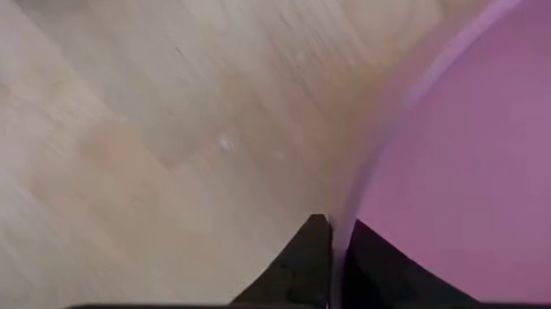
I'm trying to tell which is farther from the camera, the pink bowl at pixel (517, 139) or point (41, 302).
point (41, 302)
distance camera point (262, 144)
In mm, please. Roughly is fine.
153 mm
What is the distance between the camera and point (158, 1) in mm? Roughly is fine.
137 mm
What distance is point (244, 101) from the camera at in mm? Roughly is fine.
149 mm
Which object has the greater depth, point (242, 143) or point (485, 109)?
point (242, 143)
